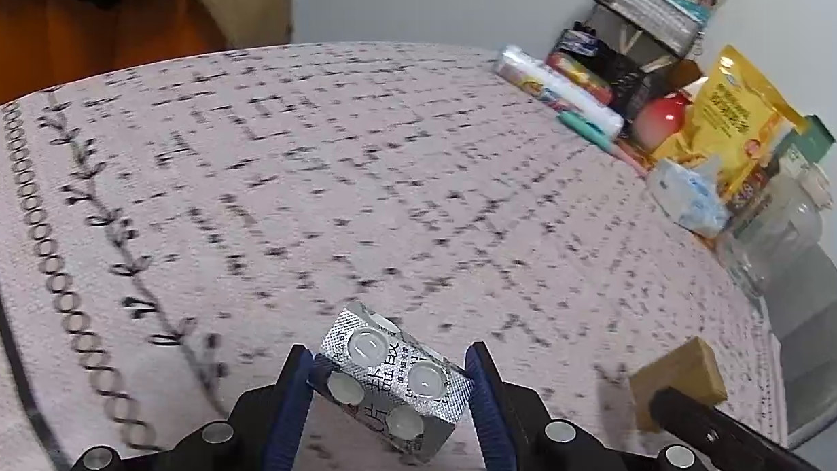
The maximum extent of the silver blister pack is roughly 0.042 m.
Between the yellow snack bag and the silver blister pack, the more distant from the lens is the yellow snack bag.
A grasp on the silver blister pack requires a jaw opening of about 0.028 m.
